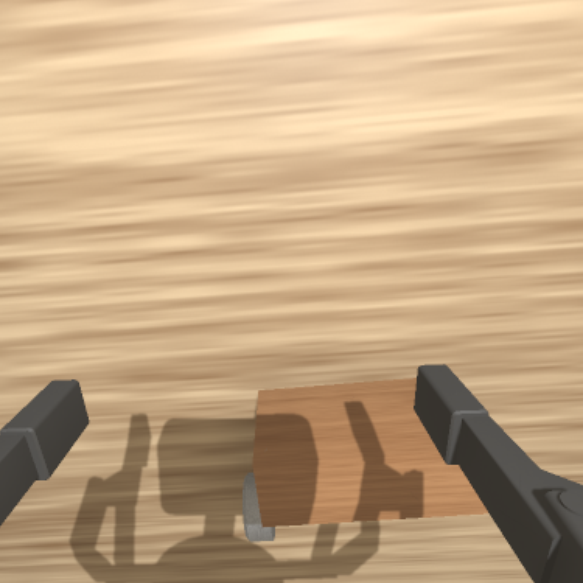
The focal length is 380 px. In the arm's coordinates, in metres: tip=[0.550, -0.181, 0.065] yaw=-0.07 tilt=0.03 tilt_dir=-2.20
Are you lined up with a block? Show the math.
Block: pixel (352, 457)
Going straight down, the gripper lands at: (261, 292)
Error right in the image: about 0.038 m
Error up in the image: about -0.058 m
Image right, in the arm's axes = (cos(yaw), sin(yaw)) = (cos(-0.07), sin(-0.07)) = (0.998, -0.070)
Image up, in the arm's axes = (-sin(yaw), cos(yaw)) = (0.070, 0.998)
Move = error right * image right + error up * image up = 0.038 * (0.998, -0.070) + (-0.058) * (0.070, 0.998) = (0.034, -0.061) m
Goal = tip + move = (0.550, -0.181) + (0.034, -0.061) = (0.584, -0.242) m
Length of the move = sqrt(0.034^2 + (-0.061)^2) = 0.070 m
Lined up (within 0.02 m)? 0.070 >= 0.02, so no
